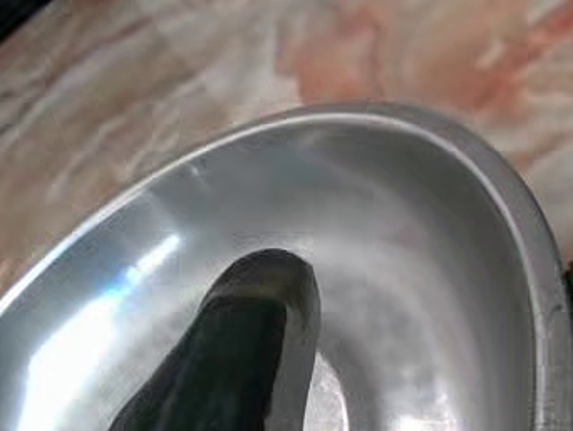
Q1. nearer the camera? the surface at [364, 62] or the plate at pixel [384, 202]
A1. The plate at pixel [384, 202] is the nearer one.

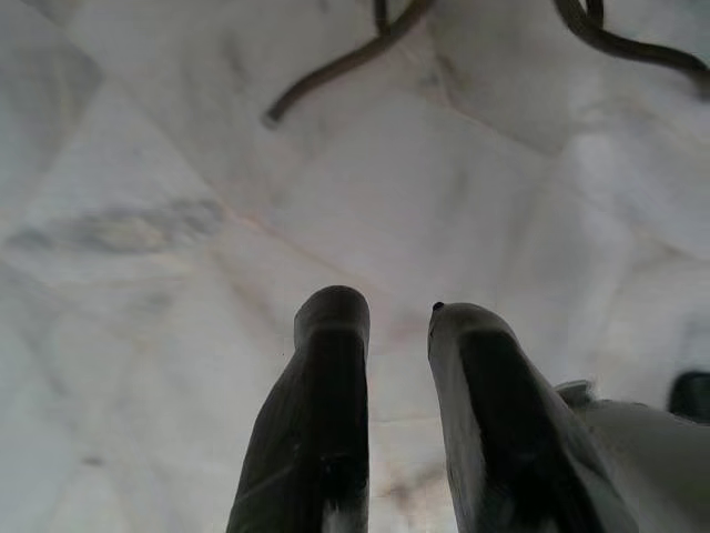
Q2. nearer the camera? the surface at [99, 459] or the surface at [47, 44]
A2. The surface at [99, 459] is the nearer one.

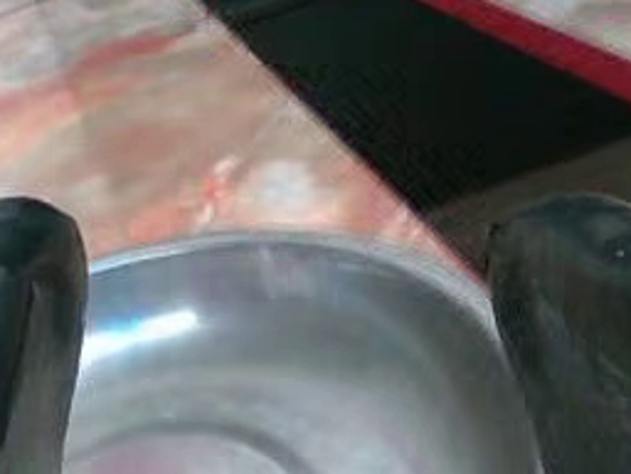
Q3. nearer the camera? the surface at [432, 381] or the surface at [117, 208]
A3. The surface at [432, 381] is the nearer one.

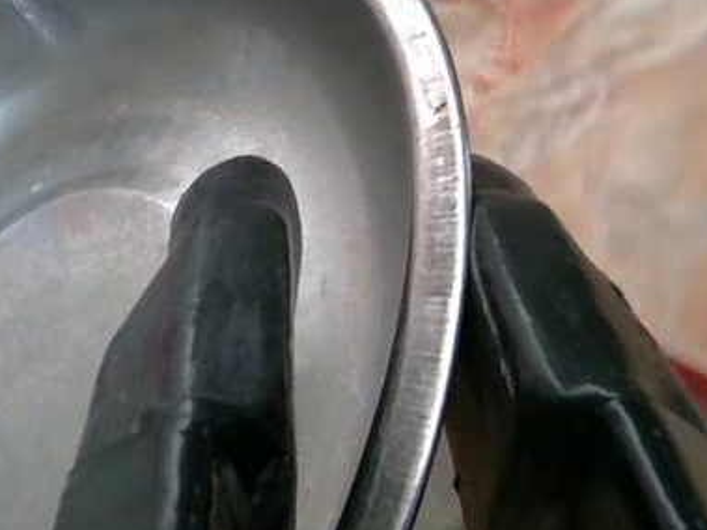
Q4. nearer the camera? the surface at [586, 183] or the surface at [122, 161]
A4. The surface at [122, 161] is the nearer one.

